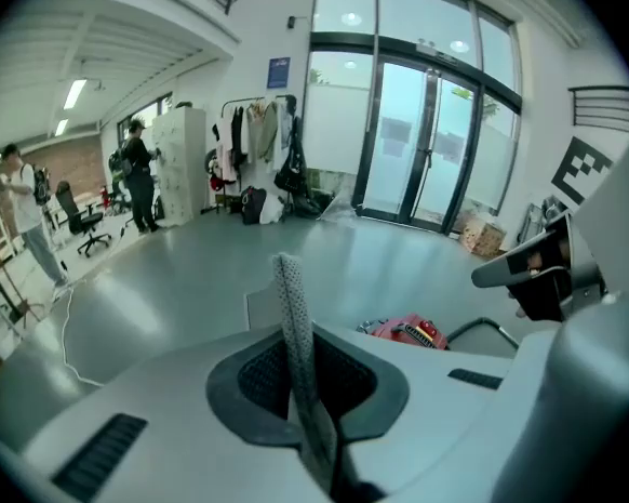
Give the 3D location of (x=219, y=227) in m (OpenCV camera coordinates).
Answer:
(-1.099, -0.274, 1.713)

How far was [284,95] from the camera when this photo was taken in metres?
1.440

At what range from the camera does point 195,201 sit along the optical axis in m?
2.184

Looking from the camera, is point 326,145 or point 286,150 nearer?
point 286,150

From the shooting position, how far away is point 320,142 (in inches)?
83.42

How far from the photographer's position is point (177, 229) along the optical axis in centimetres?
155.7

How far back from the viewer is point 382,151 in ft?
6.736

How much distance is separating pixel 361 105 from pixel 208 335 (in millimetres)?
2919

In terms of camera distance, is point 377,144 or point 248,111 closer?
point 248,111

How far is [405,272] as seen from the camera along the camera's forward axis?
4.628ft

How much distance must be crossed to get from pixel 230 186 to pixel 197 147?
2.732 ft

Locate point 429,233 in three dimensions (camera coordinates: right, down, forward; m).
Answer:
(1.927, -0.290, 2.453)

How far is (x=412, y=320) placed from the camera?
0.442 m

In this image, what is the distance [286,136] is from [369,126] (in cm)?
118.3

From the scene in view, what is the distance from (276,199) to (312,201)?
60.0 centimetres

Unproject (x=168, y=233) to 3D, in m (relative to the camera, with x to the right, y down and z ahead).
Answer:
(-1.681, -0.199, 1.466)

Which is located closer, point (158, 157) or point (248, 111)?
point (248, 111)

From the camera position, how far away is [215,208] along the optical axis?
87.70 inches

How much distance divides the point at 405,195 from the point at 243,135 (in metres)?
2.413

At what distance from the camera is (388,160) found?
82.74 inches

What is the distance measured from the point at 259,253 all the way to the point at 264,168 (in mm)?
1403
